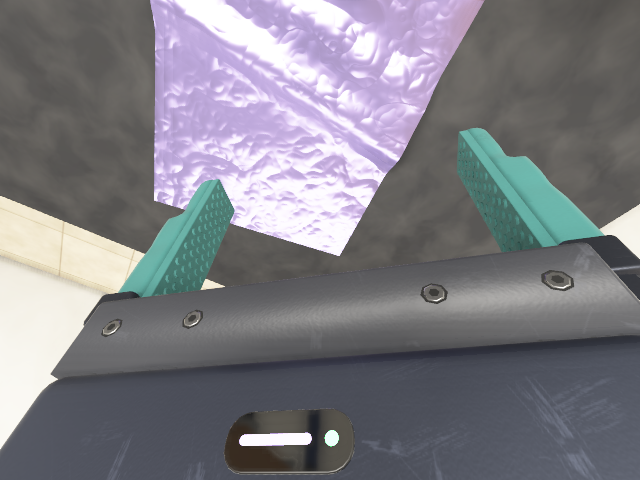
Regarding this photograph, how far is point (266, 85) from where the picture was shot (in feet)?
0.920

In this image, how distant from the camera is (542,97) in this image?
0.921ft

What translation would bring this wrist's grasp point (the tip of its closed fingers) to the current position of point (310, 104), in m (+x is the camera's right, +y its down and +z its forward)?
(-0.016, -0.092, 0.134)

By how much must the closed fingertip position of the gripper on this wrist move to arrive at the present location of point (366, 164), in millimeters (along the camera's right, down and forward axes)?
(42, -49, 182)

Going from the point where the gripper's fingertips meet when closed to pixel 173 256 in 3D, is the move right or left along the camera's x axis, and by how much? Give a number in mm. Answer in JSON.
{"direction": "left", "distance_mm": 59}

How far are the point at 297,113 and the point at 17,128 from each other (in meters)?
0.294

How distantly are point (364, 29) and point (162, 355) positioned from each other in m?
0.280

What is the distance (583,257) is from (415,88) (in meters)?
0.260

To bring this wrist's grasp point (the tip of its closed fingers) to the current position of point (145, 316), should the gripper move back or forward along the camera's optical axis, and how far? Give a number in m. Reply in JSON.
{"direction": "back", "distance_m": 0.077}

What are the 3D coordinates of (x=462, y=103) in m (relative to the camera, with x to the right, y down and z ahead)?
(0.131, -0.125, 0.288)

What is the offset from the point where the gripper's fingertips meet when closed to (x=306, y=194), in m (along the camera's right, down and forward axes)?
(-0.022, -0.021, 0.211)

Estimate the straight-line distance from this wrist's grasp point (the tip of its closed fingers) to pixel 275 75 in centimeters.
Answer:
16.9

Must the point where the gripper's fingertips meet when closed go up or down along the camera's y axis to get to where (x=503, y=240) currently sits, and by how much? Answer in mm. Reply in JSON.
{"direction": "down", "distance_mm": 31}

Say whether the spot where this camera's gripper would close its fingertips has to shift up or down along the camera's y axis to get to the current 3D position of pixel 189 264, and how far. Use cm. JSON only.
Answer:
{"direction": "down", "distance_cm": 4.0}

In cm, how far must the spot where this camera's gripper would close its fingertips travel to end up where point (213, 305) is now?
9.7

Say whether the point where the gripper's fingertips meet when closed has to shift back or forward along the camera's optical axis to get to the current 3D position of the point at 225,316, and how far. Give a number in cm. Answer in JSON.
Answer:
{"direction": "back", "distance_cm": 8.3}

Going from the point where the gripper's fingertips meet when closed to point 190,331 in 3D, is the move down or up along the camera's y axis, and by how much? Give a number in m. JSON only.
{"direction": "down", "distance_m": 0.050}

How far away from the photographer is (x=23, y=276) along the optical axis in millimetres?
1523

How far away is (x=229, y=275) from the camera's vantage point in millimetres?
458

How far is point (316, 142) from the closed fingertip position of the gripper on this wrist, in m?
0.183
